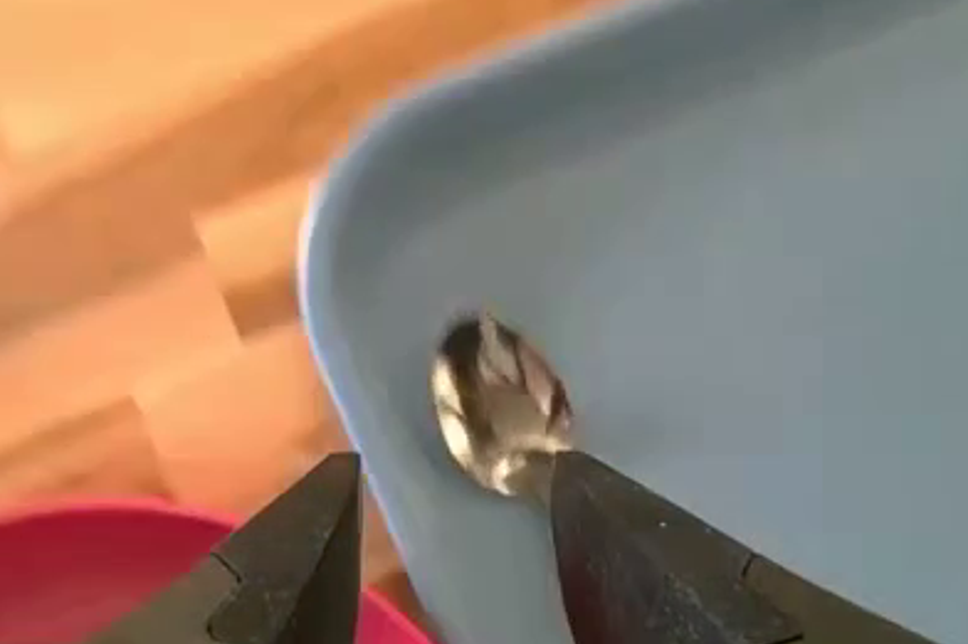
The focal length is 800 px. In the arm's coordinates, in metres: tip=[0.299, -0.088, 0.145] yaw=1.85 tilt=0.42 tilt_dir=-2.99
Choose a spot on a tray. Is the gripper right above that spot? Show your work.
Tray: pixel (796, 188)
Where the gripper would land: (402, 443)
Gap right in the picture ≈ 0.139 m
Gap up in the picture ≈ 0.087 m
Picture right, in the arm's axes = (cos(yaw), sin(yaw)) = (cos(1.85), sin(1.85)) = (-0.276, 0.961)
Picture up, in the arm's axes = (-sin(yaw), cos(yaw)) = (-0.961, -0.276)
Move = gap right * picture right + gap up * picture up = 0.139 * (-0.276, 0.961) + 0.087 * (-0.961, -0.276) = (-0.122, 0.110) m
Target = tip + move = (0.299, -0.088) + (-0.122, 0.110) = (0.177, 0.022) m
Distance to move = sqrt((-0.122)^2 + 0.110^2) = 0.164 m
Lined up (within 0.02 m)? 0.164 >= 0.02, so no
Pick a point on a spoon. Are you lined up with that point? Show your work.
Spoon: pixel (500, 398)
Where the gripper would land: (402, 443)
Gap right in the picture ≈ 0.030 m
Gap up in the picture ≈ 0.014 m
Picture right, in the arm's axes = (cos(yaw), sin(yaw)) = (cos(1.85), sin(1.85)) = (-0.276, 0.961)
Picture up, in the arm's axes = (-sin(yaw), cos(yaw)) = (-0.961, -0.276)
Move = gap right * picture right + gap up * picture up = 0.030 * (-0.276, 0.961) + 0.014 * (-0.961, -0.276) = (-0.022, 0.025) m
Target = tip + move = (0.299, -0.088) + (-0.022, 0.025) = (0.277, -0.063) m
Distance to move = sqrt((-0.022)^2 + 0.025^2) = 0.033 m
Lined up (within 0.02 m)? 0.033 >= 0.02, so no
